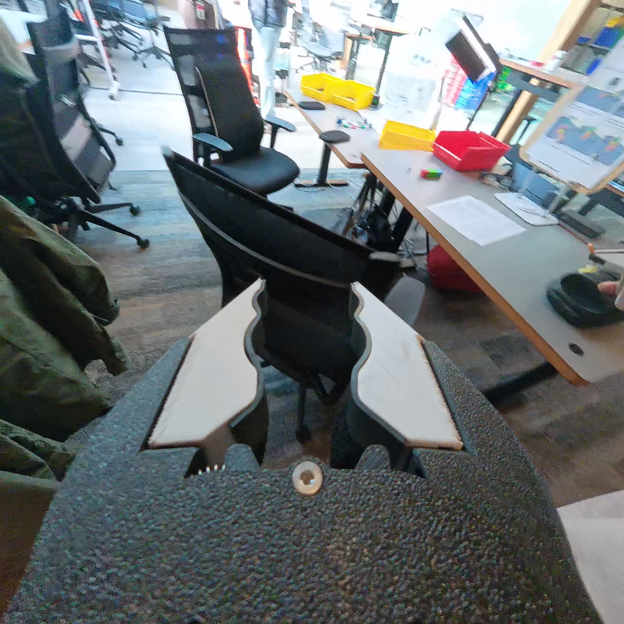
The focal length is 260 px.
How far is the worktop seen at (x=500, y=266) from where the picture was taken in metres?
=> around 0.83 metres
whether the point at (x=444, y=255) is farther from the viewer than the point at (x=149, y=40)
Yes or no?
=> no
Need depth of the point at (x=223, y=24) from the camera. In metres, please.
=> around 3.17 metres
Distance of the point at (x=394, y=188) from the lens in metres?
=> around 1.09 metres
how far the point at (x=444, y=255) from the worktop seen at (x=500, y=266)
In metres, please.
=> around 1.01 metres
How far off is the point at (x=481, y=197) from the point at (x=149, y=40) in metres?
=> around 6.50 metres
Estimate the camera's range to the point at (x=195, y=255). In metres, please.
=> around 1.75 metres
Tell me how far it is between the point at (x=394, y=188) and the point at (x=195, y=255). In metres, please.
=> around 1.31 metres
